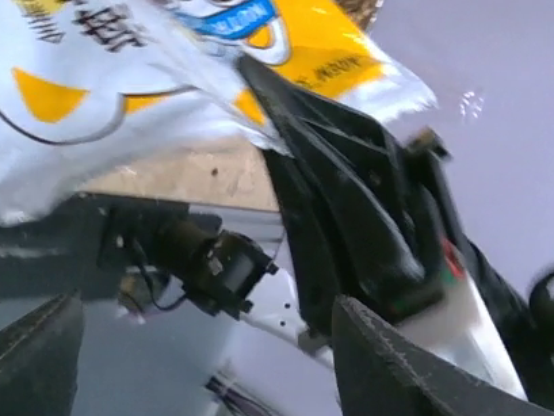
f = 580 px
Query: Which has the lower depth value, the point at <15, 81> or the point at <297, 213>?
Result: the point at <15, 81>
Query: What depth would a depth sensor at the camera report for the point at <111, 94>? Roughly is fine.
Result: approximately 190 mm
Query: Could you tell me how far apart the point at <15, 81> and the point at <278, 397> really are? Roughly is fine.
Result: approximately 836 mm
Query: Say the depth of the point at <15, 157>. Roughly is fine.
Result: approximately 175 mm
